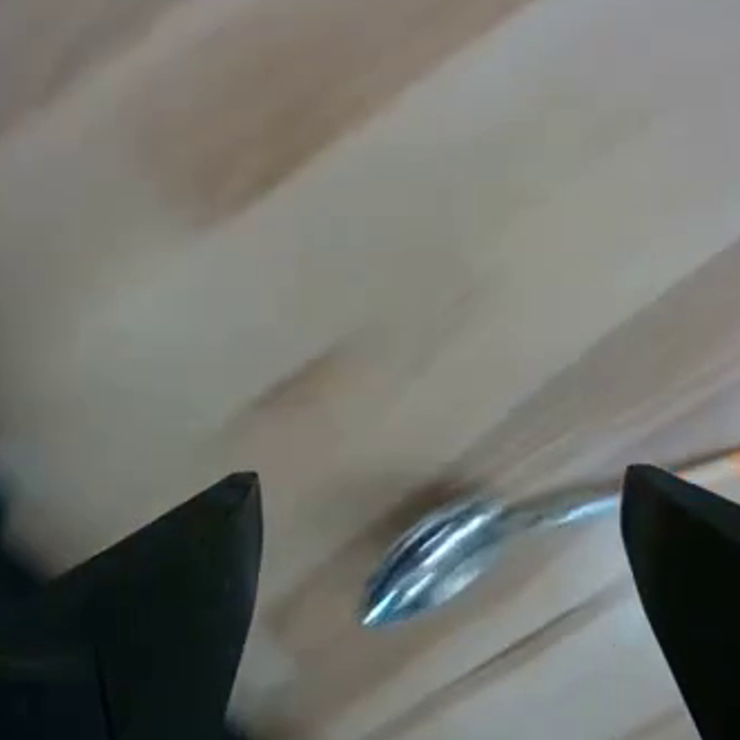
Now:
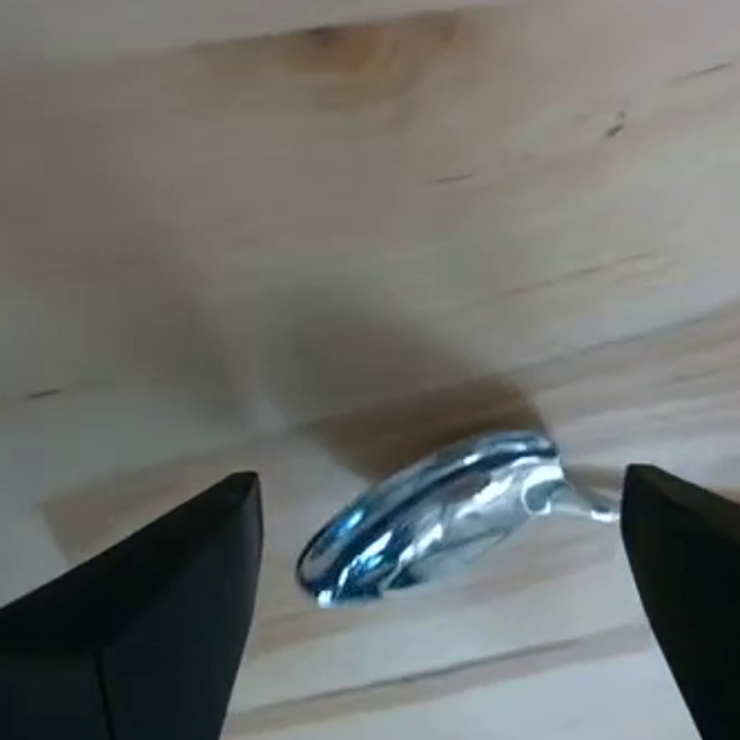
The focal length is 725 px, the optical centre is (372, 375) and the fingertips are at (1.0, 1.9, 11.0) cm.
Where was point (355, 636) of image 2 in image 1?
[410, 662]
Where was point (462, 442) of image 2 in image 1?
[423, 520]
